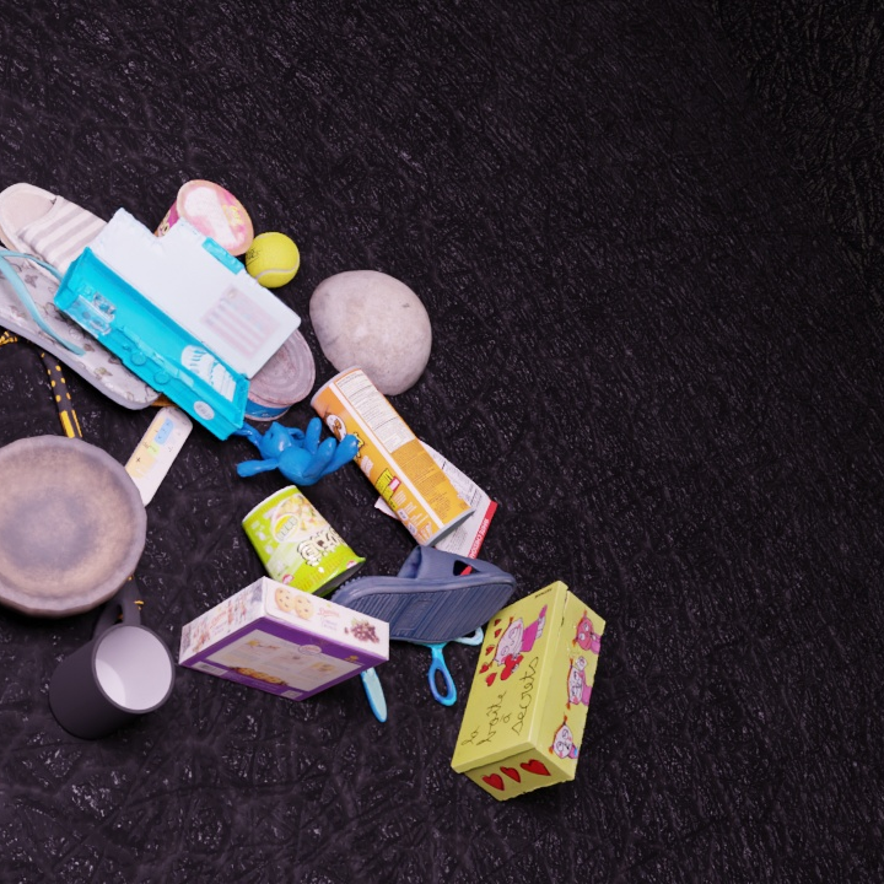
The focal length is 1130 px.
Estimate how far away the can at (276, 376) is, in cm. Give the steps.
Edges: (309, 345), (245, 417)
Physical span: about 10.9 cm
Apparent span = sqrt((309 - 245)^2 + (417 - 345)^2) = 96 px
Distance = focal length * physical span / apparent span = 1130 * 10.9 / 96 = 128.3 cm
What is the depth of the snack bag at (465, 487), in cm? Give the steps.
Edges: (381, 497), (472, 558)
Physical span: about 13.2 cm
Apparent span = sqrt((472 - 381)^2 + (558 - 497)^2) = 110 px
Distance = focal length * physical span / apparent span = 1130 * 13.2 / 110 = 135.6 cm
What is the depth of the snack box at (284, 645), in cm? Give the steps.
Edges: (202, 614), (375, 666)
Physical span: about 17.0 cm
Apparent span = sqrt((375 - 202)^2 + (666 - 614)^2) = 181 px
Distance = focal length * physical span / apparent span = 1130 * 17.0 / 181 = 106.1 cm
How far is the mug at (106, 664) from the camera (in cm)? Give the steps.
Edges: (153, 630), (68, 733)
Physical span: about 11.6 cm
Apparent span = sqrt((153 - 68)^2 + (733 - 630)^2) = 134 px
Distance = focal length * physical span / apparent span = 1130 * 11.6 / 134 = 97.8 cm
